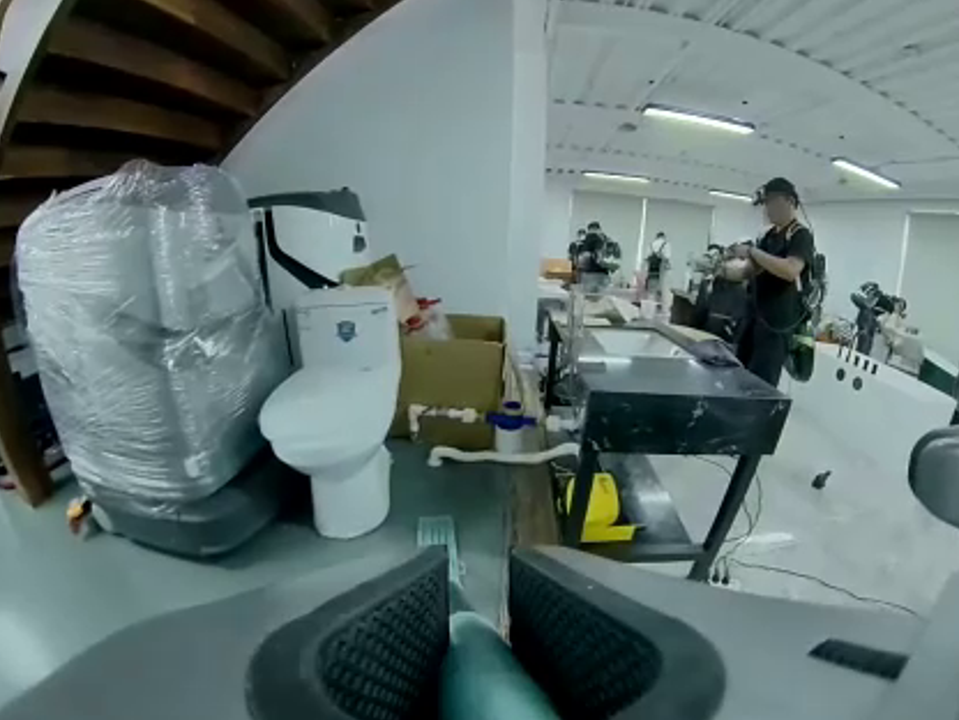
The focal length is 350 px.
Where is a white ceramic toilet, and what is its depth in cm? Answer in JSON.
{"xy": [323, 421], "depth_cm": 90.9}
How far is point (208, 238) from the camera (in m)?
0.811
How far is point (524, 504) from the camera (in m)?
1.282
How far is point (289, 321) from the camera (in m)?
1.413
